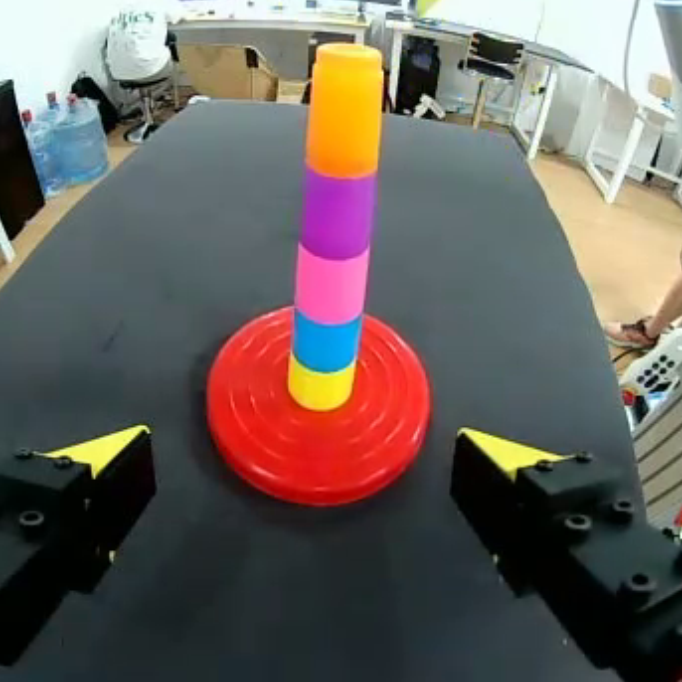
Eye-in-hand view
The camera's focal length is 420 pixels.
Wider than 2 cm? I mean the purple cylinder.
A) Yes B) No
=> A
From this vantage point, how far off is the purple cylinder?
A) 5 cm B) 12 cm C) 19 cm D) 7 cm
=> C
